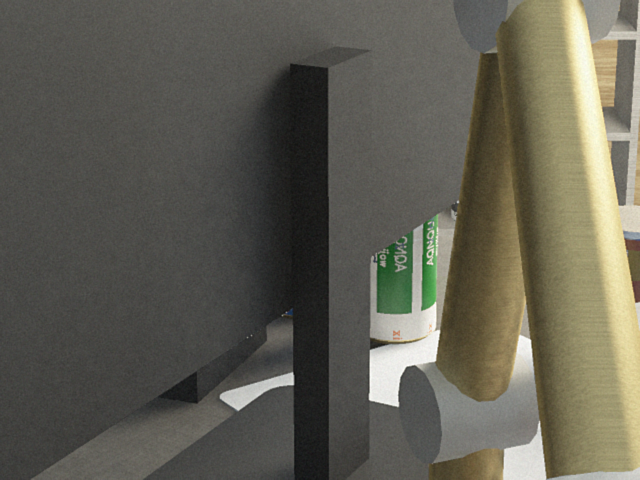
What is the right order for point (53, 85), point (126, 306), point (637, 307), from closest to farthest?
point (53, 85)
point (126, 306)
point (637, 307)

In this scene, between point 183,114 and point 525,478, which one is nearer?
point 183,114

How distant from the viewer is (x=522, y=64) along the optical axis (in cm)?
66.6

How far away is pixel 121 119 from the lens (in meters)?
0.736

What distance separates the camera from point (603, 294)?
579mm

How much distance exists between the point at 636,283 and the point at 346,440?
0.961 feet

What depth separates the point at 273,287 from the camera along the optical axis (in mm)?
898

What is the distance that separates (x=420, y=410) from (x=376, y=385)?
293mm

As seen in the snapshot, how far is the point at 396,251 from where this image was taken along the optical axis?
1.171m

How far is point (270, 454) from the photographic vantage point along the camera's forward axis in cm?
99.8

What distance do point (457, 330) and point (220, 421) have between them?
316 mm

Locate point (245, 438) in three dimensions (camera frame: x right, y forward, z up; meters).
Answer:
(-0.050, 1.021, -0.133)

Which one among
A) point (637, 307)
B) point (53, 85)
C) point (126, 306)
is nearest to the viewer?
point (53, 85)

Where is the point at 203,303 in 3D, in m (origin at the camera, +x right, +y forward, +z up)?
(-0.064, 0.830, -0.035)

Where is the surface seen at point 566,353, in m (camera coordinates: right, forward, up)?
(0.092, 0.565, -0.042)

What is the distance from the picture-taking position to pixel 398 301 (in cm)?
118.4

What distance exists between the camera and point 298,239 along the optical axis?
903 millimetres

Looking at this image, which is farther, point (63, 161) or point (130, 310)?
point (130, 310)

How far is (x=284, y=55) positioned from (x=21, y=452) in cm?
28.5

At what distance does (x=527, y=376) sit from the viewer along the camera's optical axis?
0.833 meters

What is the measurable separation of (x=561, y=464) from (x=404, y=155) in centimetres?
51.1

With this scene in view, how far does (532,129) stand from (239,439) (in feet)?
1.457

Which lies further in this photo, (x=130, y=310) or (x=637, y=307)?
(x=637, y=307)
